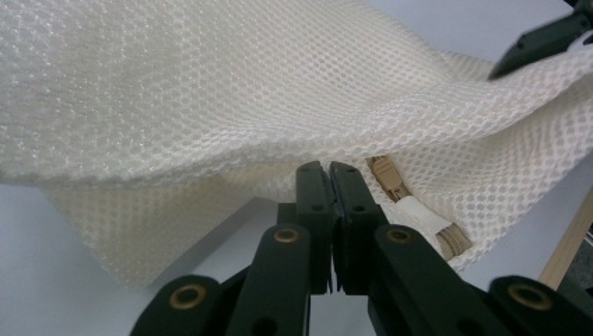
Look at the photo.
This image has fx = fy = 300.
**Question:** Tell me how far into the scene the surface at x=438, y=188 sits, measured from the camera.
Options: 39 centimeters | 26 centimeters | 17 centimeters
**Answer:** 17 centimeters

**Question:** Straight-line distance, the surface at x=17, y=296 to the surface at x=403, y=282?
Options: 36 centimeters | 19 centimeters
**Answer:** 19 centimeters

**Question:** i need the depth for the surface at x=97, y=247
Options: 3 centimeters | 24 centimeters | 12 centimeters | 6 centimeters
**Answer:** 12 centimeters

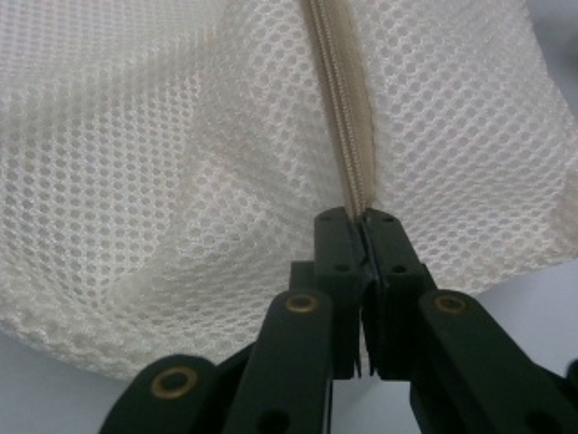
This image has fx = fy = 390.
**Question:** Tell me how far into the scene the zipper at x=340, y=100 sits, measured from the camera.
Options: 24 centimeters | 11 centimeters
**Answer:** 11 centimeters

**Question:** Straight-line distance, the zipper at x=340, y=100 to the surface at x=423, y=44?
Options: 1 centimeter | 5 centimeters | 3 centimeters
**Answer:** 3 centimeters

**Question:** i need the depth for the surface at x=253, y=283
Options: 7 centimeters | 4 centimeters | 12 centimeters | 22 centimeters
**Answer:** 12 centimeters

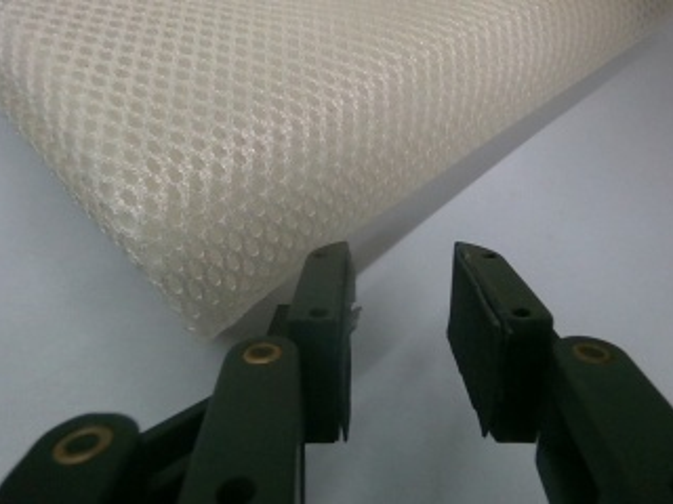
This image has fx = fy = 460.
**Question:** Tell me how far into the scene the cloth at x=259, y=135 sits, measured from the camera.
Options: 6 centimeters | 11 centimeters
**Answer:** 11 centimeters

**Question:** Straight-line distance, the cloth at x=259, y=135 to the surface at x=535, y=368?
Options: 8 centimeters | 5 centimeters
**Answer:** 8 centimeters

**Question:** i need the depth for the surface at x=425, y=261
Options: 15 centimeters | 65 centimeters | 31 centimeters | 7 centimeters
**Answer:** 15 centimeters

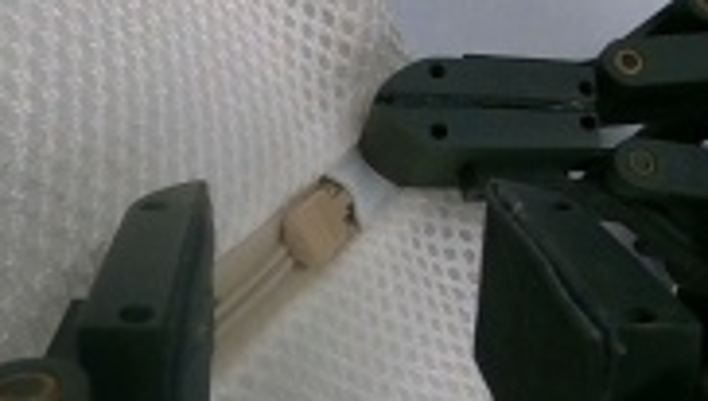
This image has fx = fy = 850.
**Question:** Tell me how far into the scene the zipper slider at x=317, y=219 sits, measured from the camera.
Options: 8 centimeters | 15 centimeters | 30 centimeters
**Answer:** 15 centimeters

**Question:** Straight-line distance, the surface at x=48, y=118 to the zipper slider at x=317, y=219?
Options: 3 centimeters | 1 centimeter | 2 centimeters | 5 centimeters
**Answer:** 5 centimeters

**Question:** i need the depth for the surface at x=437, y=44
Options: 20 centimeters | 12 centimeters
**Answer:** 20 centimeters

